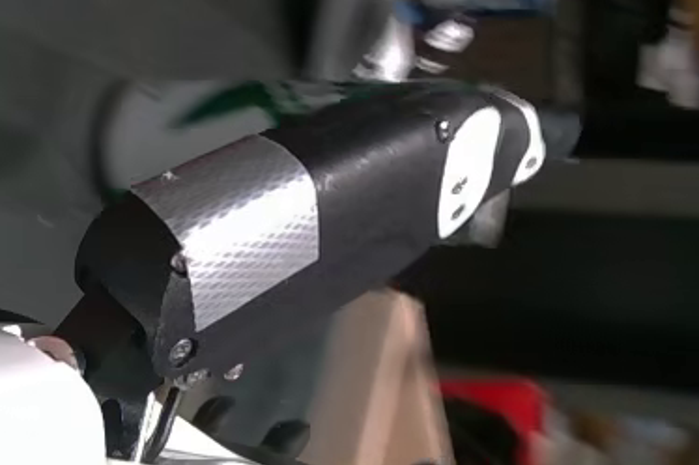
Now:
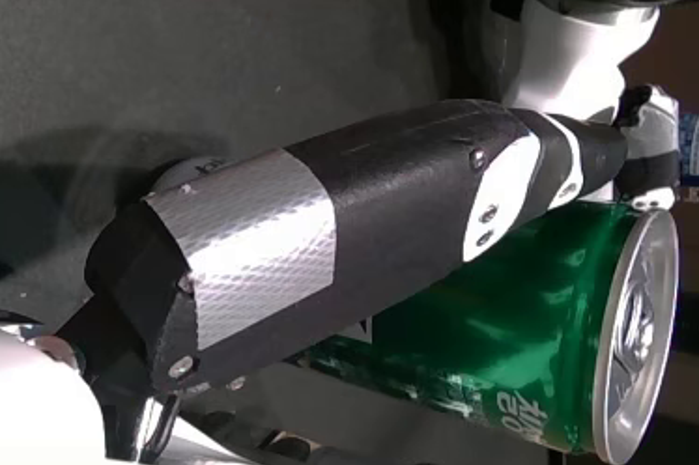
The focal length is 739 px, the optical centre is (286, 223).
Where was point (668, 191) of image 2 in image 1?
[455, 29]
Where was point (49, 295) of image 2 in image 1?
[59, 211]
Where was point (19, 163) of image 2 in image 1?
[23, 113]
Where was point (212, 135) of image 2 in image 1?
[135, 55]
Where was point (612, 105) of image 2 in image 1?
out of view
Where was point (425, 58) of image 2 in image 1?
out of view
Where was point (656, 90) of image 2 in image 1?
out of view
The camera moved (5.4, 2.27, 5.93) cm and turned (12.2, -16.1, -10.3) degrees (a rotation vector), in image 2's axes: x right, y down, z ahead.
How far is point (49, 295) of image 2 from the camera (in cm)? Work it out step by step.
Same point in image 1: (59, 211)
Lens distortion: small
Corrected for the turn = (59, 211) rotated by (-12.2, 16.1, 10.3) degrees = (263, 346)
Shift in x = 263 - 49 = 214 px
Pixels from centre = 263 - 286 = -23 px
Depth = (focal length × move right - pixels from centre × move ahead) / shift = (739 × 5.4 - (-23) × 5.93) / 214 = (3990.6 - (-136.39)) / 214 = 4126.99 / 214 = 19.3 cm
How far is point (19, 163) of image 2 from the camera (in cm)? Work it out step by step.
Same point in image 1: (23, 113)
Lens distortion: small
Corrected for the turn = (23, 113) rotated by (-12.2, 16.1, 10.3) degrees = (251, 249)
Shift in x = 251 - 19 = 232 px
Pixels from centre = 251 - 286 = -35 px
Depth = (focal length × move right - pixels from centre × move ahead) / shift = (739 × 5.4 - (-35) × 5.93) / 232 = (3990.6 - (-207.55)) / 232 = 4198.15 / 232 = 18.1 cm
